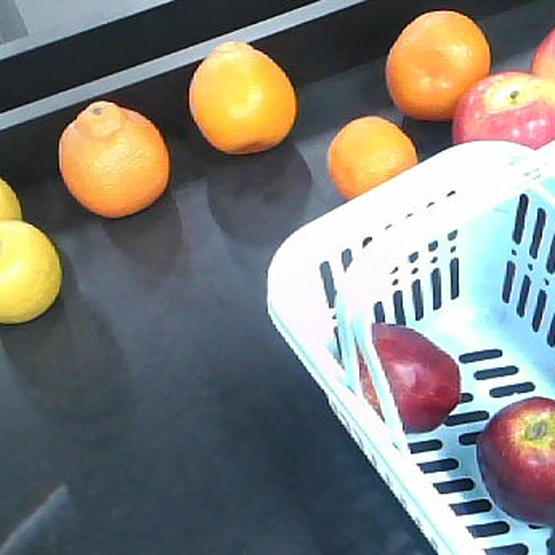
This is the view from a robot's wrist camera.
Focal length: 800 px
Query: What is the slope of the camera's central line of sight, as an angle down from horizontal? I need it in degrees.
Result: 49
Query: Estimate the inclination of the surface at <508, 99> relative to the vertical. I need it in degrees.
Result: 80
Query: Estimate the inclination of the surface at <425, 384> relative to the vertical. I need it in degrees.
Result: 41
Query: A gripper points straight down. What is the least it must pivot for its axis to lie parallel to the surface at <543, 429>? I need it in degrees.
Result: 82
